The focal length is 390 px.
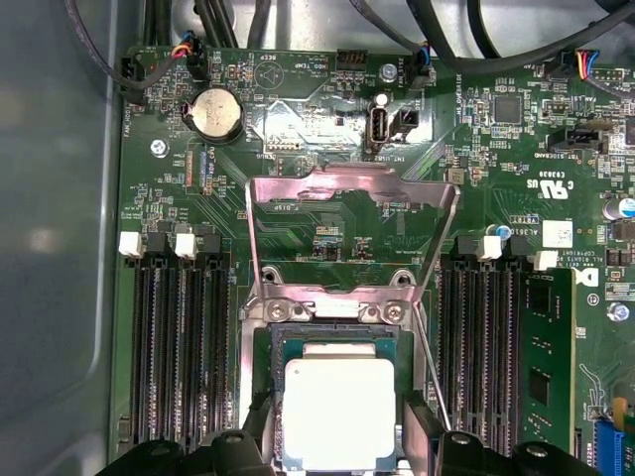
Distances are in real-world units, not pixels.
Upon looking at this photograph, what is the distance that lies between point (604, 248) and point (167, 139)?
19.2 centimetres

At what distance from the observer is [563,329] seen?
0.136 metres

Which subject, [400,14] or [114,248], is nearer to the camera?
[114,248]

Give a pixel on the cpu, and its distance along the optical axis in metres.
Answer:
(339, 411), 0.149 metres

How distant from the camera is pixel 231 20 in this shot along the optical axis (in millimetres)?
181

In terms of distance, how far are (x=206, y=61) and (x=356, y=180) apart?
3.82 inches

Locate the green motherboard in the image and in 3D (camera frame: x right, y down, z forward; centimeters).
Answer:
[327,243], at (0.5, 0.0, 16.4)

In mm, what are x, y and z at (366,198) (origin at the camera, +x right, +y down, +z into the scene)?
(21, -19, 165)

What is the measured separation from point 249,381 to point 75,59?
0.133m

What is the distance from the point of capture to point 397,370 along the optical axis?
16.0cm

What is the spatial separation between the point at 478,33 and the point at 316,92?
7.9cm

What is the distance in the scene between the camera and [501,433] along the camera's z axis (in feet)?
0.526

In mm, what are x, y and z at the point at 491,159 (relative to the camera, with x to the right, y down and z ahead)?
(75, -36, 167)

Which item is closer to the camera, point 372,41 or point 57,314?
point 57,314

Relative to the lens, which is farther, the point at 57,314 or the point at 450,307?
the point at 450,307

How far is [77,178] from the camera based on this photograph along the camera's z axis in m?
0.136

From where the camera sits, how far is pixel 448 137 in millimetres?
167

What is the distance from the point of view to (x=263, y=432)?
0.119 metres

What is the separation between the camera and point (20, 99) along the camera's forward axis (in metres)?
0.106
